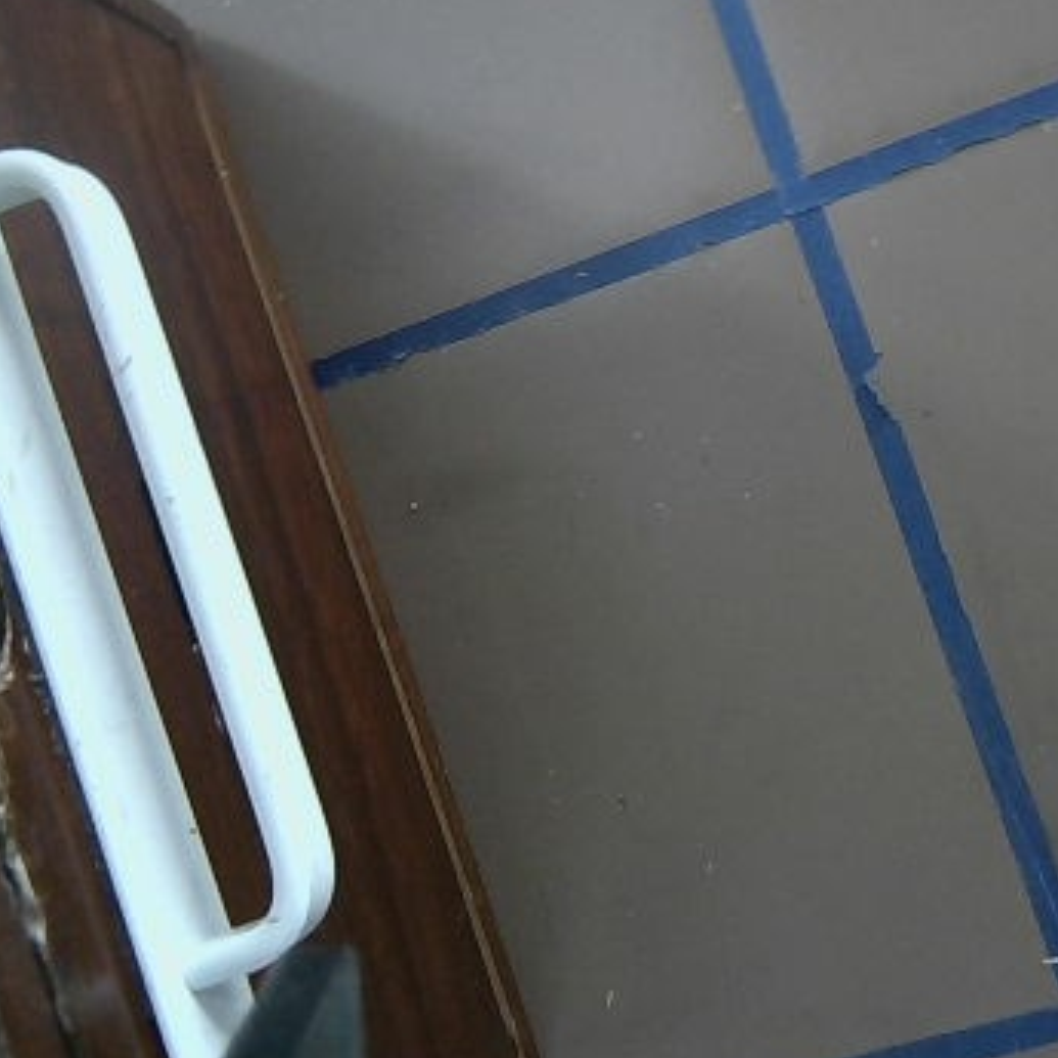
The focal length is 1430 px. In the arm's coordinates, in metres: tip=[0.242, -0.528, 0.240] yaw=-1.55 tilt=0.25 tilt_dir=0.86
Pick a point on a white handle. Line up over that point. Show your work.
White handle: at (197, 958)
Spot straight below the gripper: (894, 708)
Error right in the image ≈ -0.122 m
Error up in the image ≈ -0.026 m
Image right, in the arm's axes = (cos(yaw), sin(yaw)) = (cos(-1.55), sin(-1.55)) = (0.021, -1.000)
Image up, in the arm's axes = (-sin(yaw), cos(yaw)) = (1.000, 0.021)
Move = error right · image right + error up · image up = -0.122 · (0.021, -1.000) + (-0.026) · (1.000, 0.021) = (-0.029, 0.121) m
Target = tip + move = (0.242, -0.528) + (-0.029, 0.121) = (0.213, -0.407) m
Length of the move = √((-0.029)² + 0.121²) = 0.124 m
Lined up before the move (within 0.02 m)? 0.124 ≥ 0.02, so no
